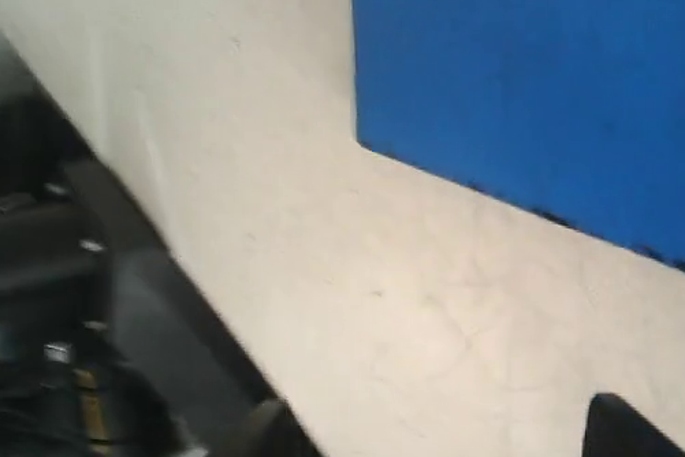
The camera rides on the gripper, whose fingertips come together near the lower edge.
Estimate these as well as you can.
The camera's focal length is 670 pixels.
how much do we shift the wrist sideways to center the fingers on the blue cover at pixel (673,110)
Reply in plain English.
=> The side-to-side move that centers the gripper on the blue cover at pixel (673,110) is 2.1 inches right.
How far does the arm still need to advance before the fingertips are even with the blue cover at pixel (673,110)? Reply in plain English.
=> In the pointing direction, the distance still to close between the jaws and the blue cover at pixel (673,110) is 2.1 inches.
